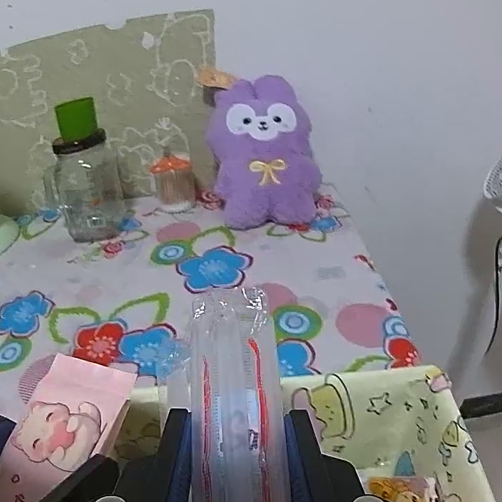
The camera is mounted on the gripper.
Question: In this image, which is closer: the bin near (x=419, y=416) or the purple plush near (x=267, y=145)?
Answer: bin

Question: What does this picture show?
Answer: It shows your gripper with a clear plastic package over a cartoon-print bin, in front of a floral-covered table holding a plush toy and some containers.

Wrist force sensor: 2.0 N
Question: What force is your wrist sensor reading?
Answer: 2.0 N

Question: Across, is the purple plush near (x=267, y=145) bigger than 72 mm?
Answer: yes

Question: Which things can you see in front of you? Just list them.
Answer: Purple plush, glass jar, cotton swab container, pink cat-print package, clear plastic packaging, patterned bin

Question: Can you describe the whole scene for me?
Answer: A table with a colourful floral cover stands against a pale wall, with a purple plush, a glass jar and a small container of cotton swabs towards the back. Nearer to you are a pale yellow bin with cartoon prints and a pink package with a cat on it. Your gripper is at the bottom of the view, around a clear plastic package with red markings.

